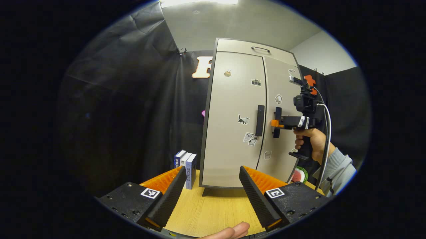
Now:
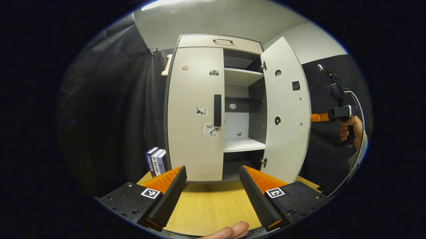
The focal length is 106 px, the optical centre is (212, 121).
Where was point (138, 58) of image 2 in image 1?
[168, 57]
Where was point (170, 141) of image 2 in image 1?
[207, 146]
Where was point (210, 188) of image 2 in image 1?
[234, 193]
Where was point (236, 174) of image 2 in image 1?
hidden
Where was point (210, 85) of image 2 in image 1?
[252, 94]
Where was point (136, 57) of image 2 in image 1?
[166, 56]
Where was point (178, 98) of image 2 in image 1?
[220, 104]
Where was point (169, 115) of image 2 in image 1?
[209, 121]
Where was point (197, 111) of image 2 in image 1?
[239, 119]
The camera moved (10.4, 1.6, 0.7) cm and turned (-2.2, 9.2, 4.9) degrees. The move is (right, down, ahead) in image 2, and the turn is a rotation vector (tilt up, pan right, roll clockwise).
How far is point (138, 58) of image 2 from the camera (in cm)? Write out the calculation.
Same point in image 1: (168, 57)
Lens distortion: too large to triangulate
Depth ≈ 56.4 cm
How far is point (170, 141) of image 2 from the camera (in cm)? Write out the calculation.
Same point in image 1: (207, 146)
Lens distortion: too large to triangulate
Depth ≈ 44.0 cm
